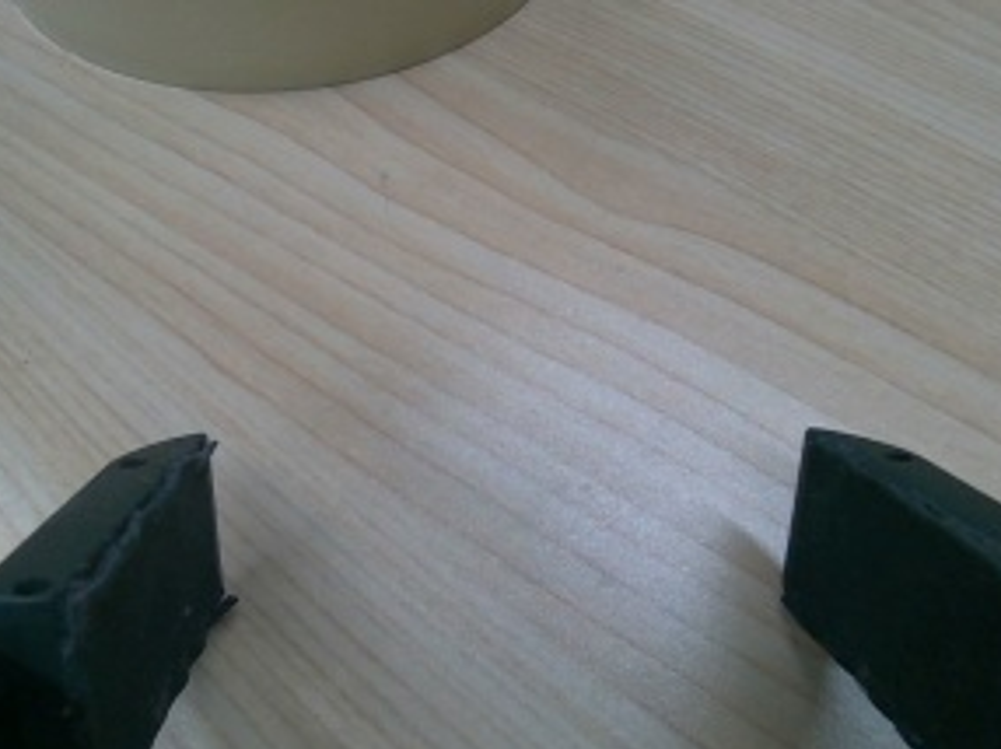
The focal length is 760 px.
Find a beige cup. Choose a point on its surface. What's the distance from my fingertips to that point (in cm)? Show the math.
Where the fingertips would meet: pixel (496, 464), depth: about 11.2 cm
Beige cup: pixel (211, 43), depth: about 14.5 cm
Ahead = object depth - fingertip depth = 14.5 - 11.2 = 3.3 cm
Right of the fingertips: about -5.2 cm
Down from the fingertips: about -7.9 cm
Distance = sqrt(ahead^2 + right^2 + down^2) = sqrt(3.3^2 + (-5.2)^2 + (-7.9)^2) = 10.0 cm
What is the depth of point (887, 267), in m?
0.131
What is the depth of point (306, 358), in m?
0.122
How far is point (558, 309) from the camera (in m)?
0.127
